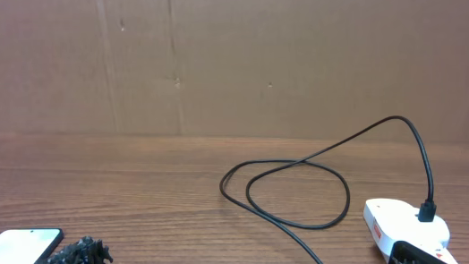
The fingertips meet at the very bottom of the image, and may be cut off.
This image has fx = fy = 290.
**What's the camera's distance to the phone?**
Roughly 13.2 inches.

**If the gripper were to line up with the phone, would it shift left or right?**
Looks like left.

